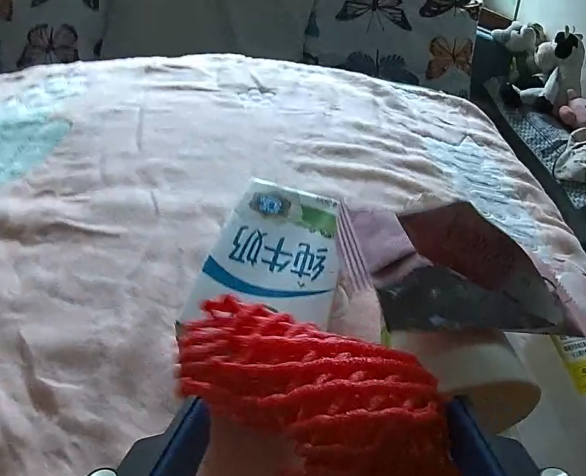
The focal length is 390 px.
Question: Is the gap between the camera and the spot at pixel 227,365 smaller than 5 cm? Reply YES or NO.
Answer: NO

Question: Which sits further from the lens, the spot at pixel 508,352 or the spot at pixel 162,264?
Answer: the spot at pixel 162,264

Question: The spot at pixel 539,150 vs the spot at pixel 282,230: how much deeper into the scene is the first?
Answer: 82.8 cm

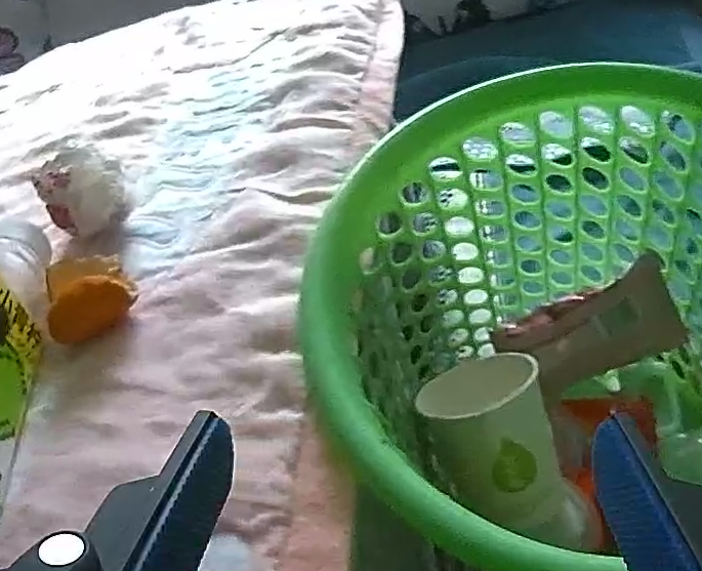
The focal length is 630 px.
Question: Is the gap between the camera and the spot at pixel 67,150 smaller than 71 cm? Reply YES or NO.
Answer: YES

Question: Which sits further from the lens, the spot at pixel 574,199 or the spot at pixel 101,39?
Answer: the spot at pixel 101,39

